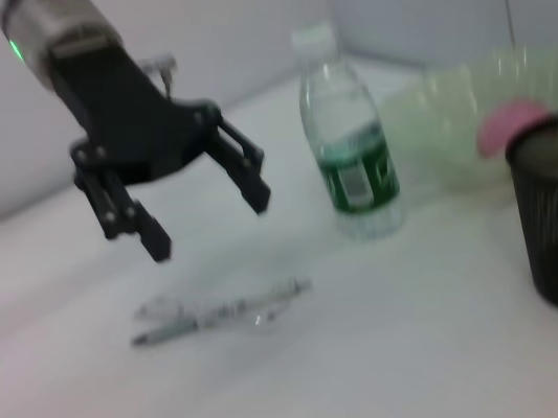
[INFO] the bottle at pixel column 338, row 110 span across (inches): 2.3
